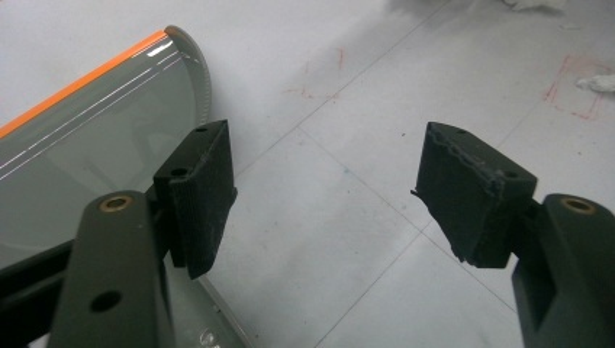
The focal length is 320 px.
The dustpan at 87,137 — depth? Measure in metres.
0.199 m
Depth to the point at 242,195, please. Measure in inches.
6.8 in
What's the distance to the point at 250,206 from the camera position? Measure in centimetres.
16.9 cm
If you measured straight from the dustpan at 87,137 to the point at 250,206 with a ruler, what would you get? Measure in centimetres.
12.1 cm
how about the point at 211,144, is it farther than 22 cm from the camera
nope
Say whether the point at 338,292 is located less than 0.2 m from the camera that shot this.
yep
